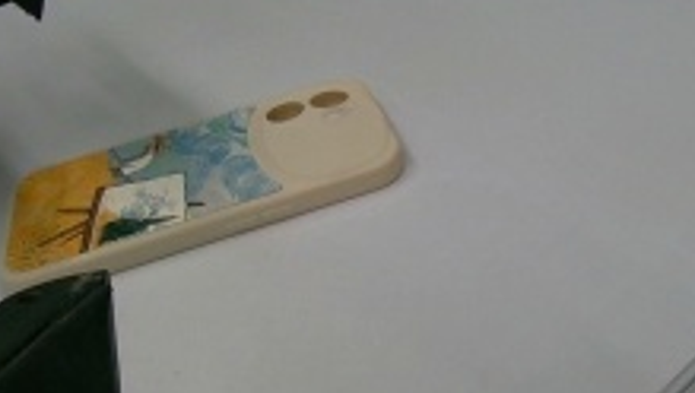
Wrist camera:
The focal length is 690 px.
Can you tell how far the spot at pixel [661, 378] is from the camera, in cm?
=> Approximately 19.3 cm
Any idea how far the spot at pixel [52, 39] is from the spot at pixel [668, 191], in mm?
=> Approximately 386 mm
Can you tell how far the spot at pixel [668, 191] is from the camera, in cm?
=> Approximately 25.0 cm
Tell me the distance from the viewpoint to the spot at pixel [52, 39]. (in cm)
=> Approximately 46.0 cm
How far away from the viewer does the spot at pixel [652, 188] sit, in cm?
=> Approximately 25.2 cm
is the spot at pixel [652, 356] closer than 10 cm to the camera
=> No
